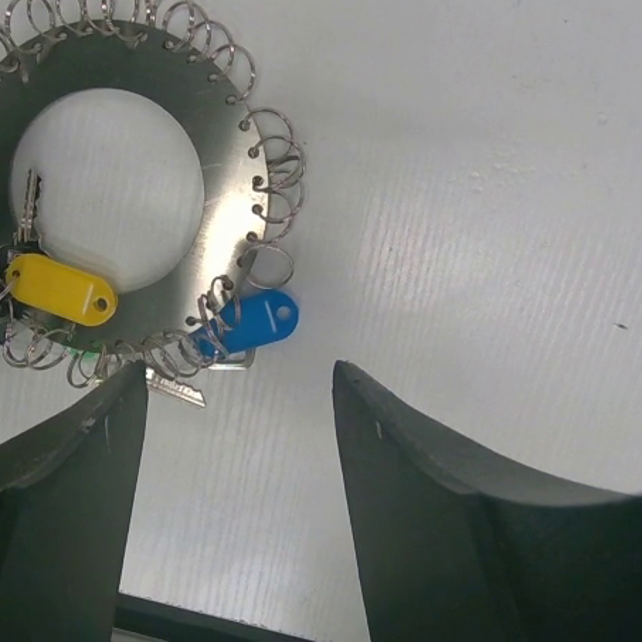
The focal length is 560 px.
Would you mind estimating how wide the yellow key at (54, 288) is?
0.022 m
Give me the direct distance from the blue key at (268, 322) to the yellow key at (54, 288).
0.096 m
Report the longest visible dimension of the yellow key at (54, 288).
0.052 m
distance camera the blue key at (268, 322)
0.250 m
